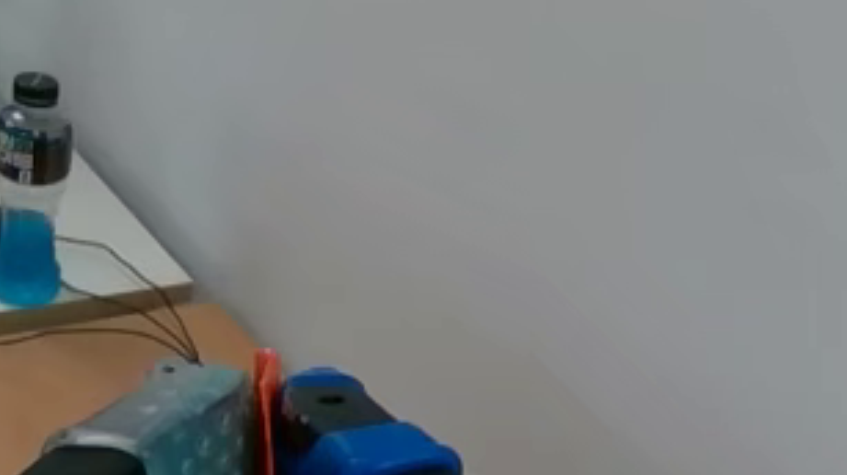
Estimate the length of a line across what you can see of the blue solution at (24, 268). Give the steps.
Physical size ≈ 9.1 cm
Edge pixels: (24, 211), (24, 305)
Size in the image = 305 − 211 = 94 px
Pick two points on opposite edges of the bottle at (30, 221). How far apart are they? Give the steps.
Physical size ≈ 22.4 cm
Edge pixels: (29, 305), (34, 73)
Size in the image = √((34 − 29)² + (305 − 73)²) = 232 px
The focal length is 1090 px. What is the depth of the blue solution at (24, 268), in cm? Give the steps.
Depth = focal length × physical size / size in the image = 1090 × 9.1 / 94 = 105.5 cm
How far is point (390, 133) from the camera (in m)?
0.869
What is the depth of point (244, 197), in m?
1.062
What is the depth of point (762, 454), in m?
0.660
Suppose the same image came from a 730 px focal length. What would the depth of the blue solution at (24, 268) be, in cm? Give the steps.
Depth = focal length × physical size / size in the image = 730 × 9.1 / 94 = 70.7 cm
